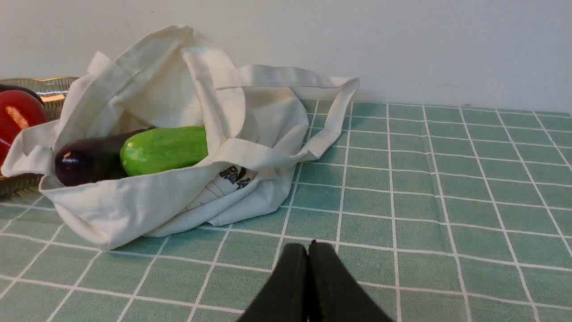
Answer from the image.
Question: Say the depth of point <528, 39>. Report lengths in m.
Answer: Somewhere near 0.464 meters.

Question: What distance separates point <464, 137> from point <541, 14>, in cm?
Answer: About 15.6 centimeters apart.

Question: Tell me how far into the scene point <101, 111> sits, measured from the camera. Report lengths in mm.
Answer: Around 376 millimeters.

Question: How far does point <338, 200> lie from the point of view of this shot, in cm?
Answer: That's 37.6 centimeters.

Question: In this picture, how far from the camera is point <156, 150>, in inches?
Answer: Roughly 13.7 inches.

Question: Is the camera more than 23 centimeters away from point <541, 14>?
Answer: yes

